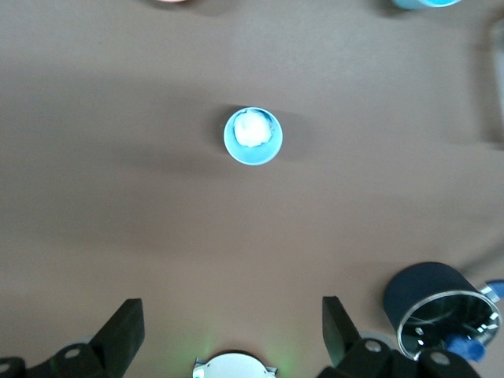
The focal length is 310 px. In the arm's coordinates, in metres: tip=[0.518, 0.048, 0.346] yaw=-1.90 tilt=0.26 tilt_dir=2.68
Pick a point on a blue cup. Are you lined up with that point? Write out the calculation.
Blue cup: at (257, 155)
Where the gripper would land: (251, 155)
Offset right in the image ≈ 0.009 m
Offset up in the image ≈ 0.000 m
Image right, in the arm's axes = (cos(yaw), sin(yaw)) = (cos(-1.90), sin(-1.90)) = (-0.323, -0.946)
Image up, in the arm's axes = (-sin(yaw), cos(yaw)) = (0.946, -0.323)
Move = offset right × image right + offset up × image up = 0.009 × (-0.323, -0.946) + 0.000 × (0.946, -0.323) = (-0.003, -0.009) m
Target = tip + move = (0.518, 0.048) + (-0.003, -0.009) = (0.515, 0.039) m
Distance to move = √((-0.003)² + (-0.009)²) = 0.009 m
Lined up (within 0.02 m)? 0.009 < 0.02, so yes
